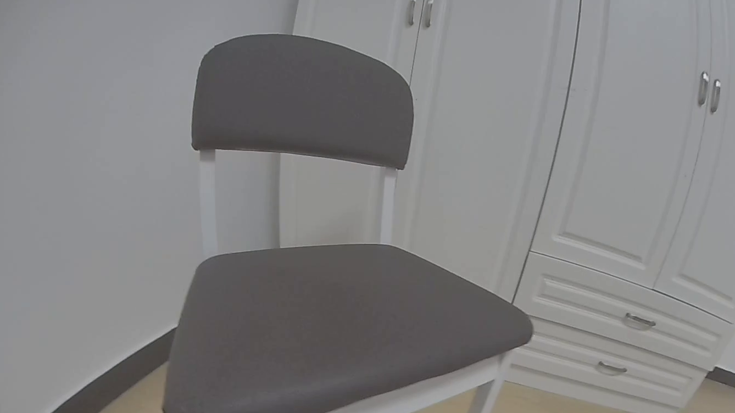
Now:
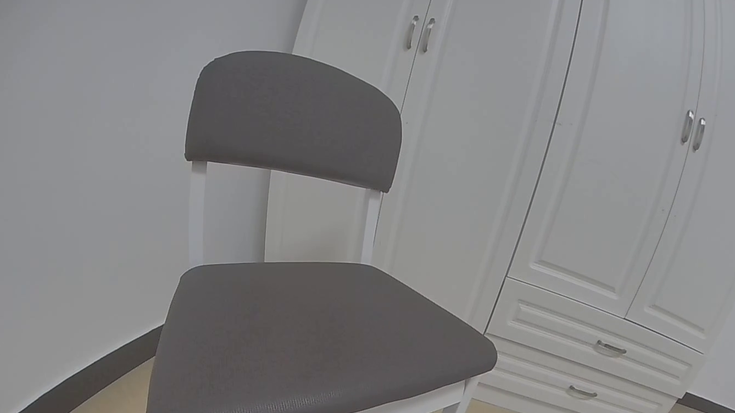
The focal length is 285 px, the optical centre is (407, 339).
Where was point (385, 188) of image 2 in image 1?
[401, 165]
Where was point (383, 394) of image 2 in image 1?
[418, 371]
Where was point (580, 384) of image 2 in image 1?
[609, 359]
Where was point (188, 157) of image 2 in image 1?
[195, 146]
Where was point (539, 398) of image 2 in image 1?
[568, 376]
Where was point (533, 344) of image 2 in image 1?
[560, 320]
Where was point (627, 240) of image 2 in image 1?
[652, 208]
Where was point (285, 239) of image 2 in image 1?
[300, 224]
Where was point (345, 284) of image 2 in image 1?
[366, 264]
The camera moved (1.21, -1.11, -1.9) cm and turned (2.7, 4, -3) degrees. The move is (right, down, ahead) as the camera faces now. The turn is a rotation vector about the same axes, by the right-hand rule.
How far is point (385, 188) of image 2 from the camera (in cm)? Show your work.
In image 1: (401, 165)
Lens distortion: too large to triangulate
Depth ≈ 54.4 cm
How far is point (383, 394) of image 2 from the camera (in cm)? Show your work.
In image 1: (418, 371)
Lens distortion: small
With the camera's turn undone = (418, 371) rotated by (-2.7, -4, 3) degrees = (396, 385)
Parallax in x = 396 − 383 = 13 px
Pixels from centre = 396 − 407 = -11 px
Depth = (focal length × move right − pixels from centre × move ahead) / parallax = (285 × 1.21 − (-11) × (-1.9)) / 13 = (344.85 − 20.9) / 13 = 323.95 / 13 = 24.9 cm
